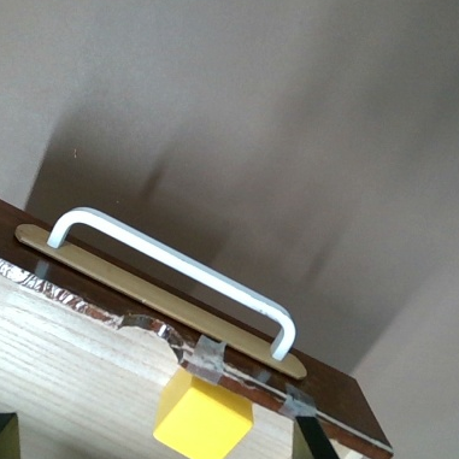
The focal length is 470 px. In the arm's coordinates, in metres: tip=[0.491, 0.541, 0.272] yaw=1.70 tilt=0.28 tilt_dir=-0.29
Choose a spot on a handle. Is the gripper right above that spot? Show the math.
Handle: at (89, 217)
Going straight down, the gripper lands at: (195, 278)
Offset right in the image ≈ -0.063 m
Offset up in the image ≈ 0.038 m
Image right, in the arm's axes = (cos(yaw), sin(yaw)) = (cos(1.70), sin(1.70)) = (-0.129, 0.992)
Image up, in the arm's axes = (-sin(yaw), cos(yaw)) = (-0.992, -0.129)
Move = offset right × image right + offset up × image up = -0.063 × (-0.129, 0.992) + 0.038 × (-0.992, -0.129) = (-0.030, -0.067) m
Target = tip + move = (0.491, 0.541) + (-0.030, -0.067) = (0.461, 0.474) m
Distance to move = √((-0.030)² + (-0.067)²) = 0.073 m
Lined up (within 0.02 m)? 0.073 ≥ 0.02, so no
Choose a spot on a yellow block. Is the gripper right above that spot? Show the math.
Yellow block: at (202, 419)
Going straight down, the gripper lands at: (195, 278)
Offset right in the image ≈ 0.005 m
Offset up in the image ≈ -0.091 m
Image right, in the arm's axes = (cos(yaw), sin(yaw)) = (cos(1.70), sin(1.70)) = (-0.129, 0.992)
Image up, in the arm's axes = (-sin(yaw), cos(yaw)) = (-0.992, -0.129)
Move = offset right × image right + offset up × image up = 0.005 × (-0.129, 0.992) + (-0.091) × (-0.992, -0.129) = (0.090, 0.017) m
Target = tip + move = (0.491, 0.541) + (0.090, 0.017) = (0.581, 0.558) m
Distance to move = √(0.090² + 0.017²) = 0.092 m
Lined up (within 0.02 m)? 0.092 ≥ 0.02, so no
